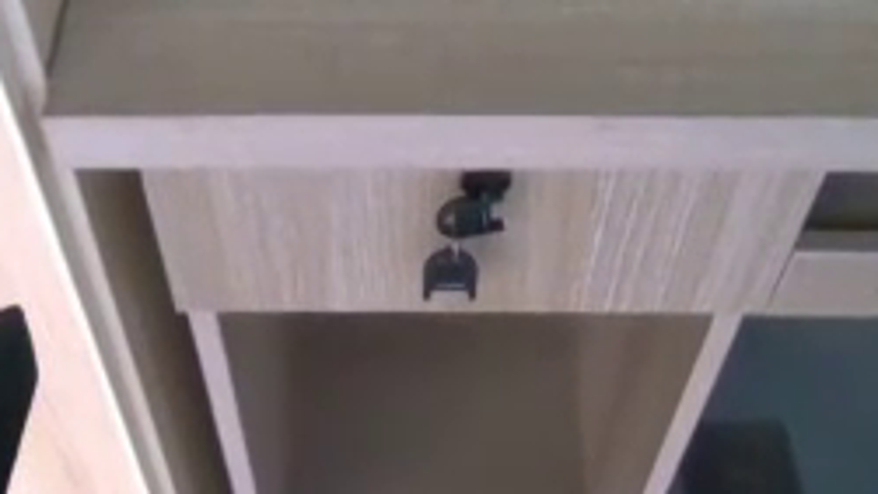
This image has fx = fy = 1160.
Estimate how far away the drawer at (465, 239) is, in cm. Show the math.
Physical span ≈ 28.4 cm
Edge pixels: (162, 239), (792, 239)
Apparent span = 792 - 162 = 630 px
Distance = focal length × physical span / apparent span = 1160 × 28.4 / 630 = 52.3 cm
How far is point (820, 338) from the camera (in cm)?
123.9
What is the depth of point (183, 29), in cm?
46.3
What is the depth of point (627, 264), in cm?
53.3
